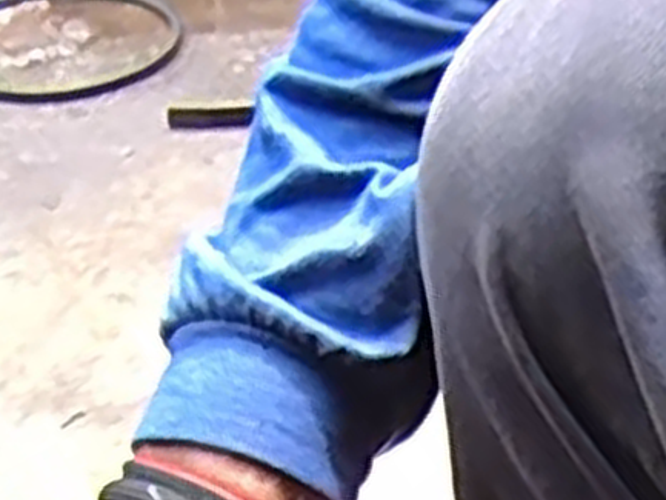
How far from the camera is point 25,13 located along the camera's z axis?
1486mm

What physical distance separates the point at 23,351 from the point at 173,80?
0.48m

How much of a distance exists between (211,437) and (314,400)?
3.0cm

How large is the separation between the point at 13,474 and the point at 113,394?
0.360ft

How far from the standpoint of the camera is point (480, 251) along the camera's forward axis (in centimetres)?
28.2

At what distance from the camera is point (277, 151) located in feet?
1.20

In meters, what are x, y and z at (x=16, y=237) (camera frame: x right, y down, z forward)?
(-0.287, -0.011, 1.096)

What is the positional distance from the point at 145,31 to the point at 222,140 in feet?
0.95

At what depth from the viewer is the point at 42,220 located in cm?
112.7

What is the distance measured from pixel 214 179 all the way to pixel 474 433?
34.77 inches

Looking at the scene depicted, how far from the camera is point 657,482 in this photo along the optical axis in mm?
281

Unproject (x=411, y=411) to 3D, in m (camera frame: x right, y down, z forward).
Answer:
(0.023, 0.048, 0.364)

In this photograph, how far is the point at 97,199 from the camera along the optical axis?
116.2 centimetres

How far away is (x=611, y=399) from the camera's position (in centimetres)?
27.7

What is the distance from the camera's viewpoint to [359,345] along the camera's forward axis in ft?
1.09

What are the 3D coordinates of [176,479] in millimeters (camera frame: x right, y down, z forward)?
(-44, 64, 335)

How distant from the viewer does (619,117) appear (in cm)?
25.4

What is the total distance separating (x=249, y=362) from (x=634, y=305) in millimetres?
122
